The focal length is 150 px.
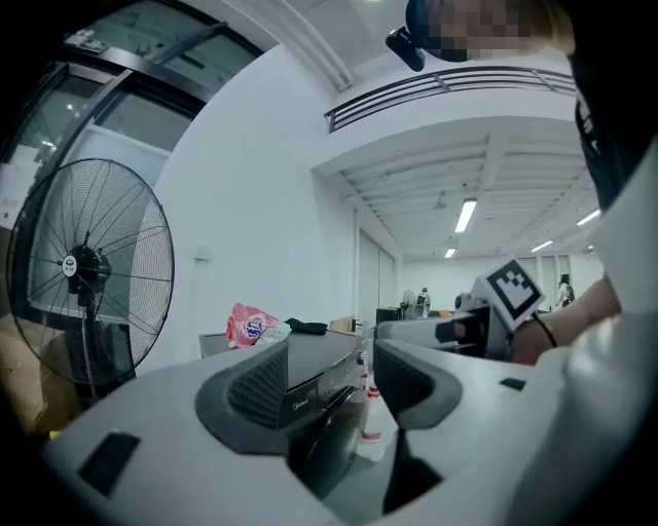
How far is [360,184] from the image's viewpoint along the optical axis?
2.21 m

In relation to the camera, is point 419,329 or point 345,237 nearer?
point 419,329

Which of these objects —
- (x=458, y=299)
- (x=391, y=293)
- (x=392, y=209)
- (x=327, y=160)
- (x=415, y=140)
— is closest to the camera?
(x=458, y=299)

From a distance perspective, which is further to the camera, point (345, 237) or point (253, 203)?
point (345, 237)

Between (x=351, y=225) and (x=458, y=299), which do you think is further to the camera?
(x=351, y=225)

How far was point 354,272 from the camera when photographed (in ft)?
7.80

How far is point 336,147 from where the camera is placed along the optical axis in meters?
1.43

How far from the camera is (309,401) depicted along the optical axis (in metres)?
0.32

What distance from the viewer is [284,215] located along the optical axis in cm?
131.8

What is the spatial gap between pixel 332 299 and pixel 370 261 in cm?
176.6

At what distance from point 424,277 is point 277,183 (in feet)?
16.16

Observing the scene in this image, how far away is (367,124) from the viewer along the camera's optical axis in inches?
49.24

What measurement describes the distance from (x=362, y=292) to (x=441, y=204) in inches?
77.83

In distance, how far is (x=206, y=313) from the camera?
2.503 ft

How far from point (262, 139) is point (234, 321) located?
4.826 ft

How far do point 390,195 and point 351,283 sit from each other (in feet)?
5.20

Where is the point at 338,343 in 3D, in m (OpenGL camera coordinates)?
(0.034, -0.353, -0.632)

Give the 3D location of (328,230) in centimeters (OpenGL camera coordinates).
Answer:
(-3.1, 40.7, -189.4)

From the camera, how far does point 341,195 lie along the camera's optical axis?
2.23 metres

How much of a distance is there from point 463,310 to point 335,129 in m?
2.56

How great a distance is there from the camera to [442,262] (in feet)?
14.29

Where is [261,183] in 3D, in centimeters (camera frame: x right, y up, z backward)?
(-56.7, 65.6, -112.2)

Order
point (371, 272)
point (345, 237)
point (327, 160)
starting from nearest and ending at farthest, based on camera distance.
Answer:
point (327, 160) < point (345, 237) < point (371, 272)
